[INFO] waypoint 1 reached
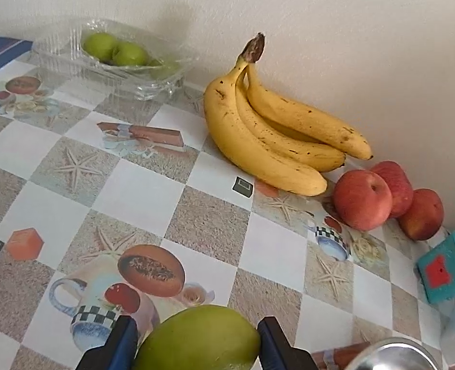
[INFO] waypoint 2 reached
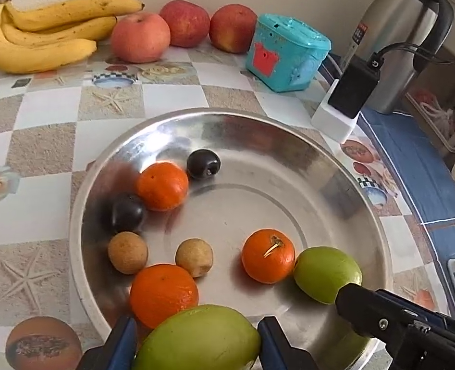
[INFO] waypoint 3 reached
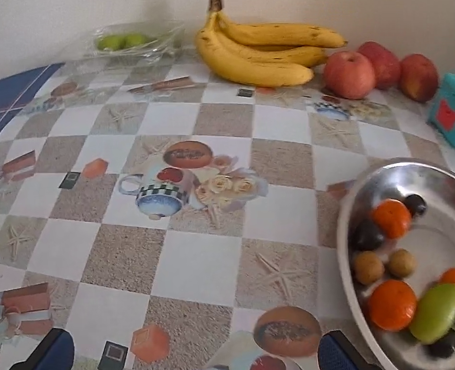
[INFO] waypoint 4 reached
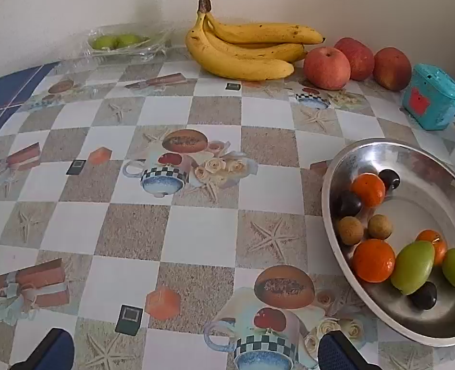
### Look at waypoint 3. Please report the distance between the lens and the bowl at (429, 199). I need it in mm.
274

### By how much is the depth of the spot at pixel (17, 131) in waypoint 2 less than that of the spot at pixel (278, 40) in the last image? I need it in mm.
219

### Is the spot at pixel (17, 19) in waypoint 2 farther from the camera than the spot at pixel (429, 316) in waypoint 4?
yes

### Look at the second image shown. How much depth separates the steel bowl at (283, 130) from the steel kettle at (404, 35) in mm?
97

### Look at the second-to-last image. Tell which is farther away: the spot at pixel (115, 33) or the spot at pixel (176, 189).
spot at pixel (115, 33)

